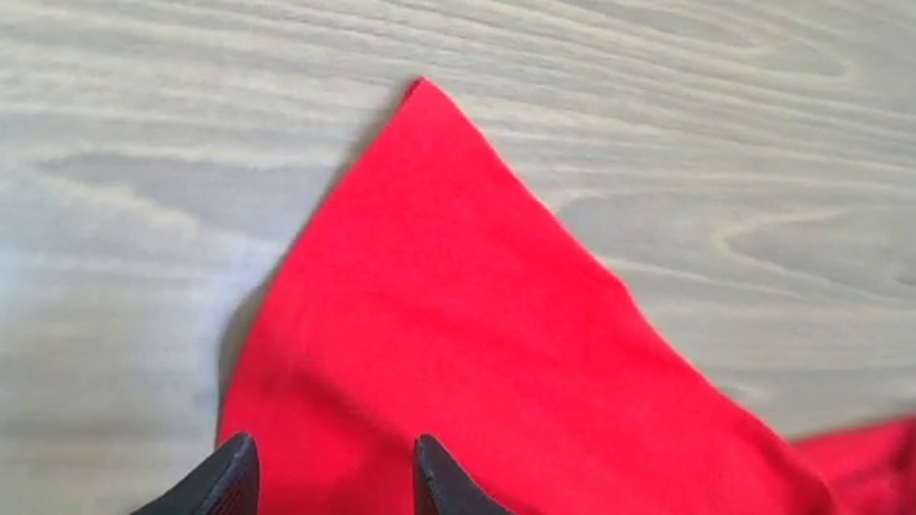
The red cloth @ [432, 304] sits 14.7 cm from the gripper's fingertips.
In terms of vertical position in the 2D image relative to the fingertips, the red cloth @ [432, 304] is further up.
